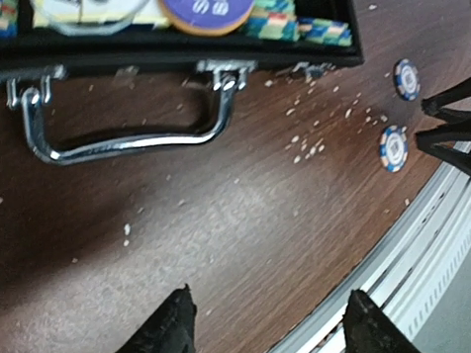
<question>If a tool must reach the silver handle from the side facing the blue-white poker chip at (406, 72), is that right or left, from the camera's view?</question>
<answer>Right.</answer>
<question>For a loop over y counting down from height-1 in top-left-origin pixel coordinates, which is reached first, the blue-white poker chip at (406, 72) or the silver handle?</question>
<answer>The silver handle.</answer>
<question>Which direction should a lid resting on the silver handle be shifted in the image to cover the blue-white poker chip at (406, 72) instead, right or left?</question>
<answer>Right.</answer>
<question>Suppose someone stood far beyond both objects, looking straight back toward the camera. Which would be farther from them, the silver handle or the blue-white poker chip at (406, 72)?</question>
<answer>The silver handle.</answer>
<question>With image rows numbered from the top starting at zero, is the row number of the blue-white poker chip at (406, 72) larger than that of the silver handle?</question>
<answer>No.</answer>
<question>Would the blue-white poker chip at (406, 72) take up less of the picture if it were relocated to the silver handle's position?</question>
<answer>No.</answer>
